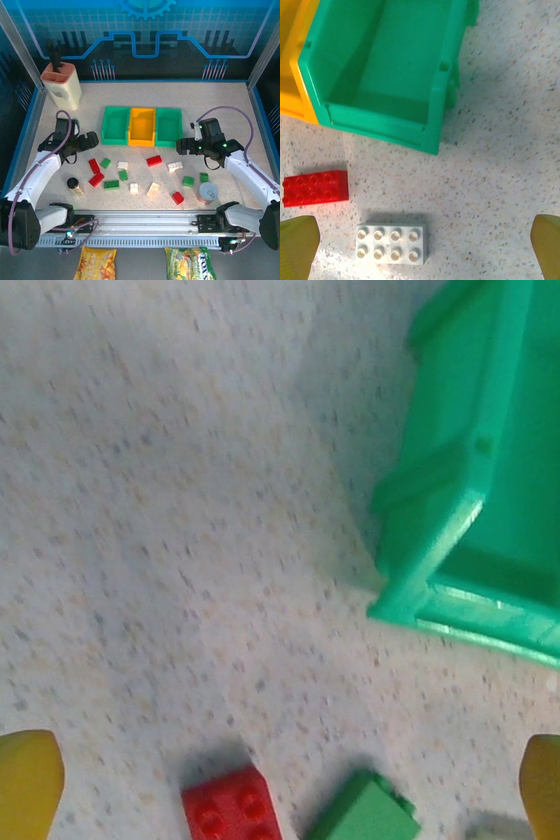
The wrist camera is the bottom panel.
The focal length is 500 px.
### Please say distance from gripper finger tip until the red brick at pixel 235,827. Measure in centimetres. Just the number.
10.7

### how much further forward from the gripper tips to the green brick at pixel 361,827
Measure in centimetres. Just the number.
6.5

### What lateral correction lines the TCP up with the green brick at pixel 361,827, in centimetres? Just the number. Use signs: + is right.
2.9

